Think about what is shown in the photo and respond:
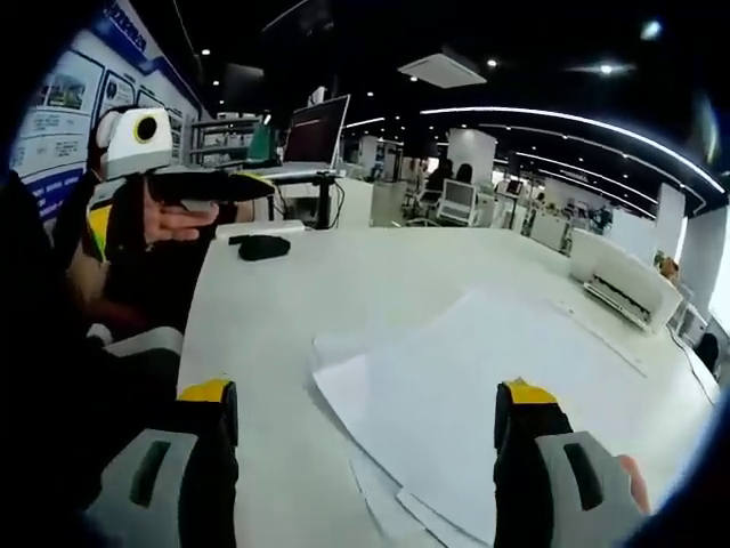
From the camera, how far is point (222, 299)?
0.926ft

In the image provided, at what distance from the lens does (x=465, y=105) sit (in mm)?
3510

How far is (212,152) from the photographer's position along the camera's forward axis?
3.469 metres

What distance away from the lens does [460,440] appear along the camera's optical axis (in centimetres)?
14.5

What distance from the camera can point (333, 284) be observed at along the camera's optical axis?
35.0 cm

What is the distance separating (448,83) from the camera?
2500 mm

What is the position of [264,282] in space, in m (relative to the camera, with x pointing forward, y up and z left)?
(0.333, -0.009, 0.150)

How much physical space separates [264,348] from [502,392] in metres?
0.211

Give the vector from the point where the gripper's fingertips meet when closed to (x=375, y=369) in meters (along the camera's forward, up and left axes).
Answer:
(0.083, -0.030, 0.002)

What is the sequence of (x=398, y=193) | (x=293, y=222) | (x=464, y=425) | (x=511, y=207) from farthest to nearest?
(x=398, y=193) → (x=511, y=207) → (x=293, y=222) → (x=464, y=425)

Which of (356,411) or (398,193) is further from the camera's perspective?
(398,193)

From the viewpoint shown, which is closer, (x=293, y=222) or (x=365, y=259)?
(x=365, y=259)

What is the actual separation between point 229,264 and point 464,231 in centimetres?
71.1

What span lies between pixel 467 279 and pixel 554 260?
52.1cm

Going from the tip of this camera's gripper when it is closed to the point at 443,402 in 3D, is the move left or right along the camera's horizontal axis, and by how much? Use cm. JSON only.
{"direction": "right", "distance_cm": 5.6}

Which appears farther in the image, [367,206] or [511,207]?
[511,207]

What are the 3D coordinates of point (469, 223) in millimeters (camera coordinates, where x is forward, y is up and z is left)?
(2796, 678, -1315)

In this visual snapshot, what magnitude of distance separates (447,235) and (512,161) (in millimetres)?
3405

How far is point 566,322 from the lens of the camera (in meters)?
0.304

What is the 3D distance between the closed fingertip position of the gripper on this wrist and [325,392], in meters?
0.073

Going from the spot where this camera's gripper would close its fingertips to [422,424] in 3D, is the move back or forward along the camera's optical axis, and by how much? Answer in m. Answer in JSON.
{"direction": "forward", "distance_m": 0.033}

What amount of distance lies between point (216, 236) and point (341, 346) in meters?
0.461

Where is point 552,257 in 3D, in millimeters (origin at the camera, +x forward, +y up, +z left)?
(672, 69, -674)

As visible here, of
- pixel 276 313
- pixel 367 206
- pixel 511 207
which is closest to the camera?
pixel 276 313

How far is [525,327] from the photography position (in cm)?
29.0

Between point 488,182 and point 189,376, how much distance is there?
20.890ft

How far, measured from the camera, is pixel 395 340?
0.826 ft
